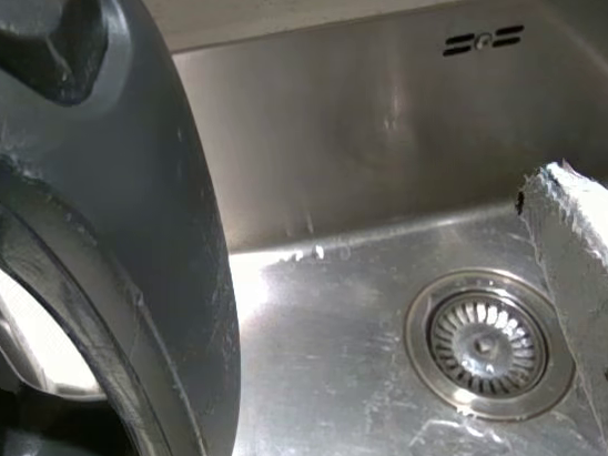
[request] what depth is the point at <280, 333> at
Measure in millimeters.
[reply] Around 532 mm
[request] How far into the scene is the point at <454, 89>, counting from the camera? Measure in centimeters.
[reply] Around 48.7 cm
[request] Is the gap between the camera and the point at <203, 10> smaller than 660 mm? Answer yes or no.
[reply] Yes
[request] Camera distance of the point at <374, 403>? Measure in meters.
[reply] Around 0.513 m
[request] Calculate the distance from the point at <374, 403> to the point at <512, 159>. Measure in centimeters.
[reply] Around 20.7 cm
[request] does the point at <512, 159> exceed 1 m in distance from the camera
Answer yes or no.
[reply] No
